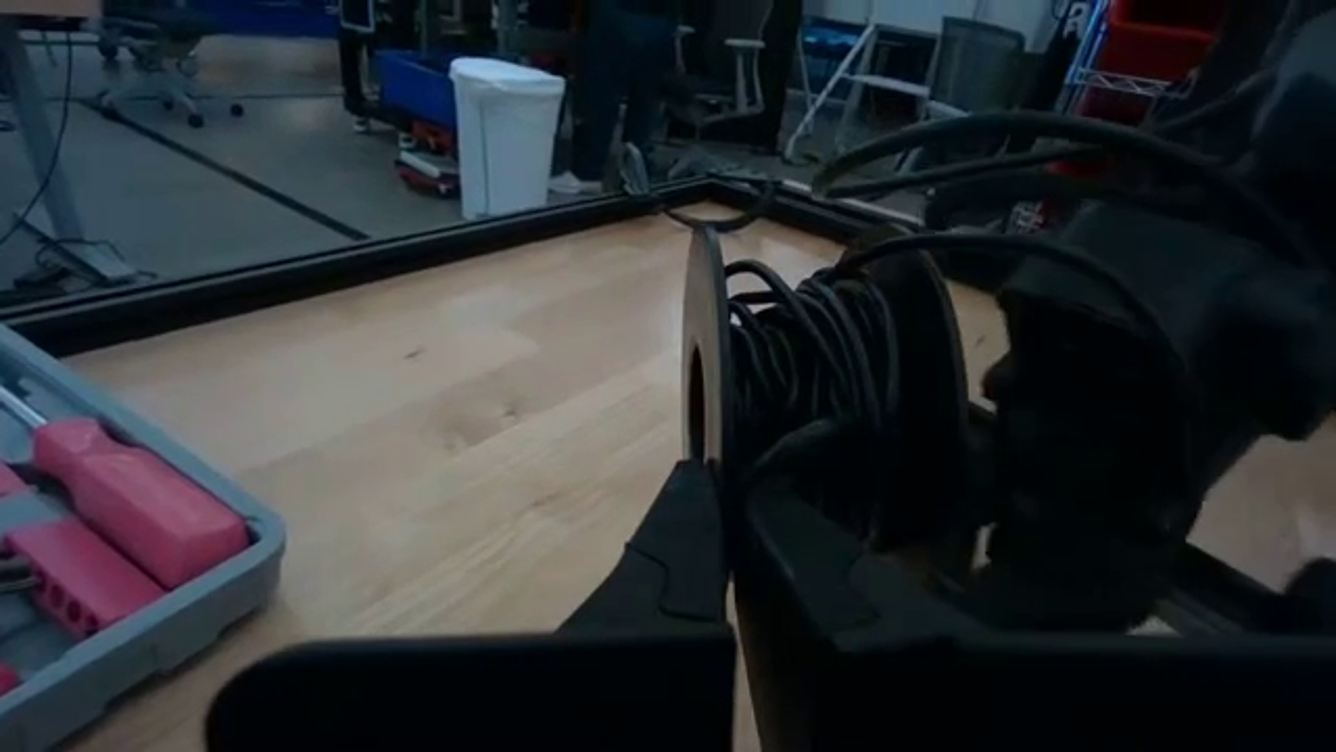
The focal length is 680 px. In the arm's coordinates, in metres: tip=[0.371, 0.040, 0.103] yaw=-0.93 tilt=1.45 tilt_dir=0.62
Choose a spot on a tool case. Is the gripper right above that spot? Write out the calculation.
Tool case: pixel (67, 675)
Spot straight below the gripper: (734, 499)
Offset right in the image ≈ -0.133 m
Offset up in the image ≈ 0.016 m, ignoring height (the point only appears below the landing spot because of the viewpoint)
Image right, in the arm's axes = (cos(yaw), sin(yaw)) = (cos(-0.93), sin(-0.93)) = (0.598, -0.802)
Image up, in the arm's axes = (-sin(yaw), cos(yaw)) = (0.802, 0.598)
Move = offset right × image right + offset up × image up = -0.133 × (0.598, -0.802) + 0.016 × (0.802, 0.598) = (-0.067, 0.116) m
Goal = tip + move = (0.371, 0.040) + (-0.067, 0.116) = (0.304, 0.156) m
Length of the move = √((-0.067)² + 0.116²) = 0.134 m
Lined up (within 0.02 m)? 0.134 ≥ 0.02, so no
